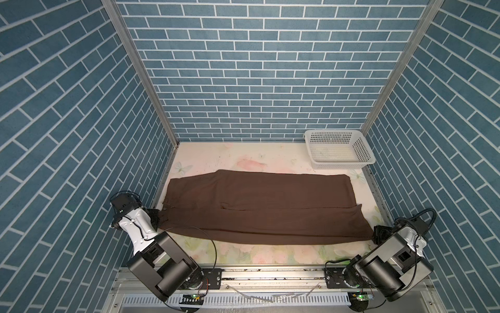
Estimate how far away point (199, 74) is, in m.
0.93
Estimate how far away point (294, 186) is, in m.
1.02
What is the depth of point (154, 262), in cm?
44.7
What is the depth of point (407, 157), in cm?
86.5
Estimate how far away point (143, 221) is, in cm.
50.3
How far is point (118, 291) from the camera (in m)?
0.73
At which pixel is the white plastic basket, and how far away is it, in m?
(327, 149), 1.200 m
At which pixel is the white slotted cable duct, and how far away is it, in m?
(209, 300), 0.712 m
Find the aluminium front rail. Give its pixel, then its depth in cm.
(120, 279), 75.7 cm
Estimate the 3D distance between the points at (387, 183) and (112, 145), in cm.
126.8
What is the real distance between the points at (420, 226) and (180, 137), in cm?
127.9
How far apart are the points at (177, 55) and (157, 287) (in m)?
0.88
